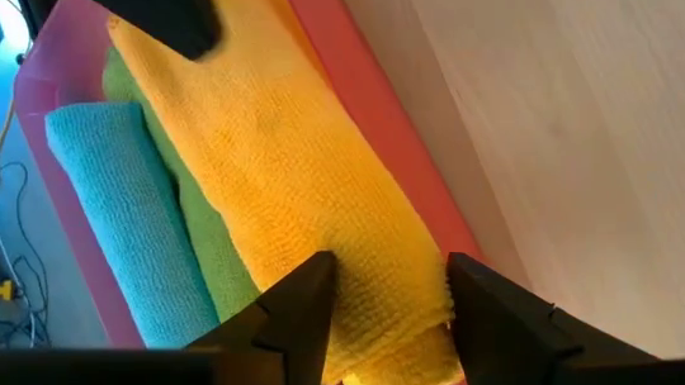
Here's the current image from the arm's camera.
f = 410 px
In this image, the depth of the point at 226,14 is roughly 12.3 cm.
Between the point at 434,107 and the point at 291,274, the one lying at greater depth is the point at 434,107.
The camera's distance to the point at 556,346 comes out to 5.8 cm.
